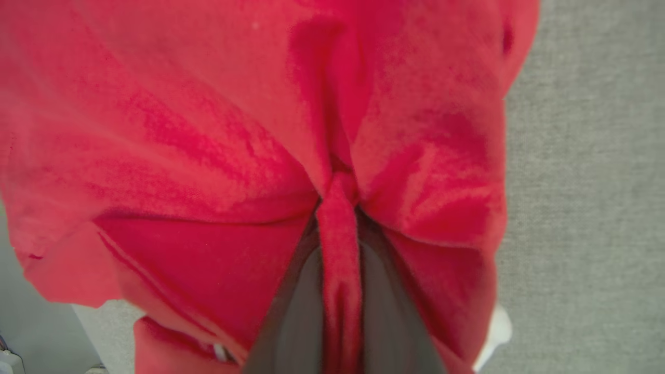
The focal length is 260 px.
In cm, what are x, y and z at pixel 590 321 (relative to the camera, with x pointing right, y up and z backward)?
(9.1, -5.0, -8.3)

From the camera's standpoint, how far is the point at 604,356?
0.086m

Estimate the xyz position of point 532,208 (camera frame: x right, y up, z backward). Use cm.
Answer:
(6.1, -0.9, -7.6)

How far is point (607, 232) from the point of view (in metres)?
0.074

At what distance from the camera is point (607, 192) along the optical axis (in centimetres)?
7.1

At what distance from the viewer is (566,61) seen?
0.065 meters

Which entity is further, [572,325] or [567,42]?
[572,325]

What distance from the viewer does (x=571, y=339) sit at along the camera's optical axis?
8.6 centimetres

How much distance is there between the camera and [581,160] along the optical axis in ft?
0.230

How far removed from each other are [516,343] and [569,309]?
0.073ft

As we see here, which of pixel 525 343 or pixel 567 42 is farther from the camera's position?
pixel 525 343

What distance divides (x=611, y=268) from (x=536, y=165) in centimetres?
4.5

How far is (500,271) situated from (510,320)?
0.073ft

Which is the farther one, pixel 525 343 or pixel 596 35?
pixel 525 343

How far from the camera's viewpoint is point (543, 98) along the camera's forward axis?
2.67 inches

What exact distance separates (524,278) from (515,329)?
0.88 inches

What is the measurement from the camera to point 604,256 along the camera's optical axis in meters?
0.076

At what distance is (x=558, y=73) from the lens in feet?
0.216

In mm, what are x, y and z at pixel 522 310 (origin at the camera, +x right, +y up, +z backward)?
(67, -46, -86)
